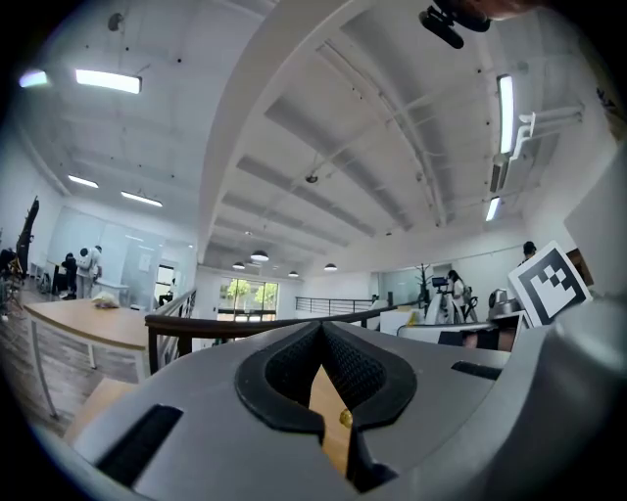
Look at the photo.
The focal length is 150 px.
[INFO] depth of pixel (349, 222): 4.79 metres
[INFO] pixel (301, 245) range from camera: 6.36 metres
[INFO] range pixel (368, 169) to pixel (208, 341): 7.97 metres
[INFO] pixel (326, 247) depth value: 6.80 metres
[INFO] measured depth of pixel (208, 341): 4.68 metres
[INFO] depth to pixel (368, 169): 2.74 metres
